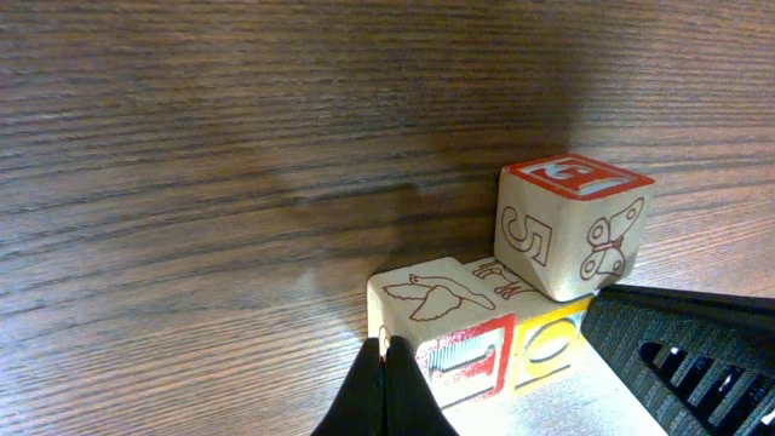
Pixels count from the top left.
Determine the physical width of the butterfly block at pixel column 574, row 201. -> 4.1cm
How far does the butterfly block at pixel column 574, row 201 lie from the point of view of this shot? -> 9.7cm
